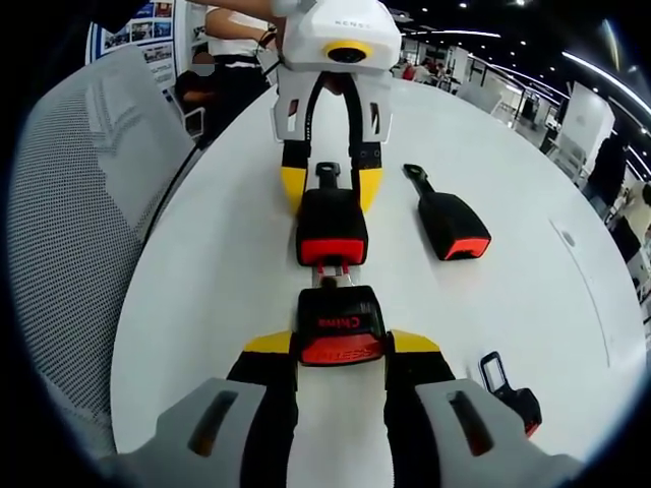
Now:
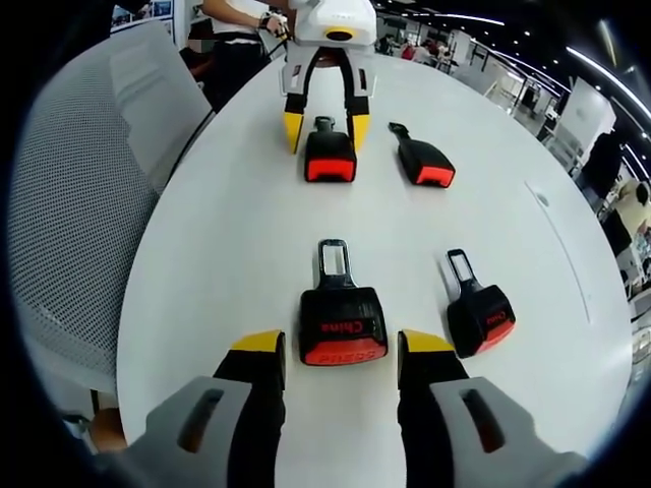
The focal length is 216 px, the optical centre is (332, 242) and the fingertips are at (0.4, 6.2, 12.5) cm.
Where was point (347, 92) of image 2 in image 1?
[353, 135]
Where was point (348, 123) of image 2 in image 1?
[353, 177]
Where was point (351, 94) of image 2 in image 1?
[358, 138]
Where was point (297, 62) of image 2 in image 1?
[293, 95]
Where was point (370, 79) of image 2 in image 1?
[385, 119]
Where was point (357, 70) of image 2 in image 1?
[368, 106]
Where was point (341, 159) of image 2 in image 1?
[348, 238]
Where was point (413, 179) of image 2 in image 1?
[440, 253]
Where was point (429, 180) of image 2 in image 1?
[460, 253]
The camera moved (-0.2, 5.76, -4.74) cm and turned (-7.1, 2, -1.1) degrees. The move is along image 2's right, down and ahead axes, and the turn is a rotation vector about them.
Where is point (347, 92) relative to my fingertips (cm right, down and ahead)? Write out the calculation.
Same point in image 1: (353, 135)
Lens distortion: too large to triangulate
Depth by eye ≈ 20.4 cm
Right of the camera ≈ 1.7 cm
Down from the camera ≈ -17.2 cm
From the fingertips = (right, down, depth) − fingertips = (1.7, -17.2, 20.4) − (0.4, 6.2, 12.5) = (1.3, -23.4, 7.9) cm
Between the fingers? no
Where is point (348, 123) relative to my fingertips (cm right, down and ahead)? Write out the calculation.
Same point in image 1: (353, 177)
Lens distortion: too large to triangulate
Depth by eye ≈ 22.7 cm
Right of the camera ≈ 1.8 cm
Down from the camera ≈ -14.0 cm
From the fingertips = (right, down, depth) − fingertips = (1.8, -14.0, 22.7) − (0.4, 6.2, 12.5) = (1.4, -20.2, 10.2) cm
Between the fingers? no
